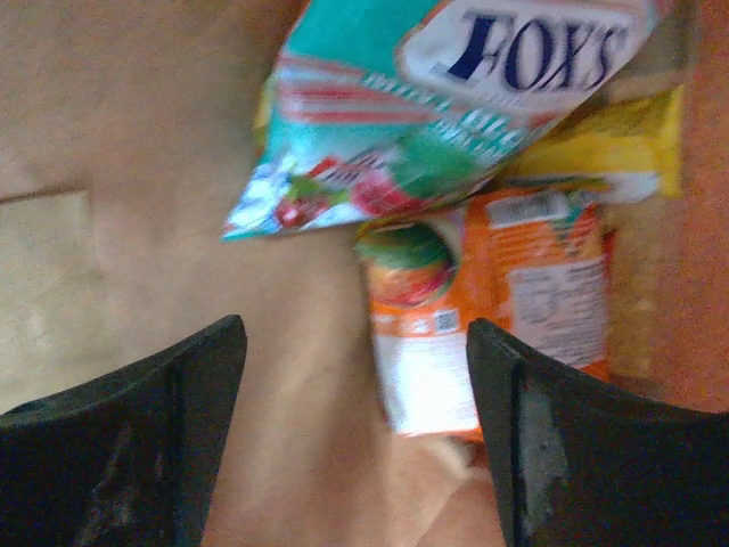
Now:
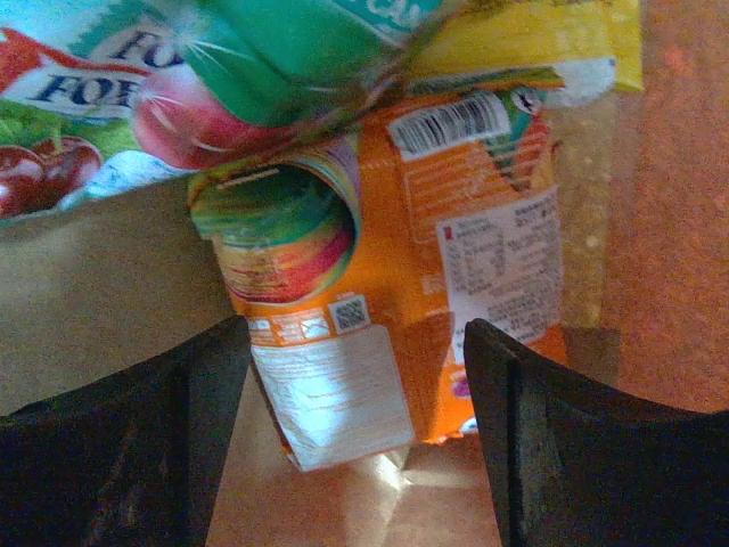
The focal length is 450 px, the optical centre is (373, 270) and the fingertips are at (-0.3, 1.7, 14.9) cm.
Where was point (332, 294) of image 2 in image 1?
[435, 306]
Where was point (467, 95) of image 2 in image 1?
[542, 190]
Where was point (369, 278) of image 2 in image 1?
[461, 299]
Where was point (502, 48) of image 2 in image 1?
[573, 161]
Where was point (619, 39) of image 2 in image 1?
[661, 161]
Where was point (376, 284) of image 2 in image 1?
[465, 304]
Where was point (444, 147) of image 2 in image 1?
[521, 222]
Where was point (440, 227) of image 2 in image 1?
[513, 273]
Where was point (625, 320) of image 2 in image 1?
[668, 374]
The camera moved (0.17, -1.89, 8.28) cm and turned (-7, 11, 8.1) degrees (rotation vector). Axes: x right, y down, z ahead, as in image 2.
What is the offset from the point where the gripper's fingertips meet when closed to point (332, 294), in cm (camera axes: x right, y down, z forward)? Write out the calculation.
In image 1: (435, 306)
Lens distortion: small
Corrected for the turn = (435, 306) rotated by (7, -11, -8.1) degrees = (349, 248)
Shift in y = 248 - 294 = -46 px
Pixels from centre = 248 - 270 = -22 px
Depth = (focal length × move down - pixels from centre × move ahead) / shift = (450 × (-1.89) - (-22) × 8.28) / (-46) = (-850.5 - (-182.16)) / (-46) = -668.34 / (-46) = 14.5 cm
Right of the camera = (x - centre x) × depth / focal length = (332 - 373) × 14.5 / 450 = -1.3 cm
Down from the camera = (y - centre y) × depth / focal length = (294 - 270) × 14.5 / 450 = 0.8 cm
Offset = (right, down, depth) - fingertips = (-1.3, 0.8, 14.5) - (-0.3, 1.7, 14.9) = (-1.0, -0.9, -0.4) cm
Between the fingers? yes
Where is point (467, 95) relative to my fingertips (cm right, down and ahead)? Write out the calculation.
In image 1: (542, 190)
Lens distortion: small
Corrected for the turn = (542, 190) rotated by (7, -11, -8.1) degrees = (437, 120)
Shift in x = 437 - 467 = -30 px
Pixels from centre = 437 - 373 = 64 px
Depth = (focal length × move right - pixels from centre × move ahead) / shift = (450 × 0.17 - 64 × 8.28) / (-30) = (76.5 - 529.92) / (-30) = -453.42 / (-30) = 15.1 cm
Right of the camera = (x - centre x) × depth / focal length = (467 - 373) × 15.1 / 450 = 3.2 cm
Down from the camera = (y - centre y) × depth / focal length = (95 - 270) × 15.1 / 450 = -5.9 cm
Offset = (right, down, depth) - fingertips = (3.2, -5.9, 15.1) - (-0.3, 1.7, 14.9) = (3.5, -7.6, 0.2) cm
Between the fingers? no
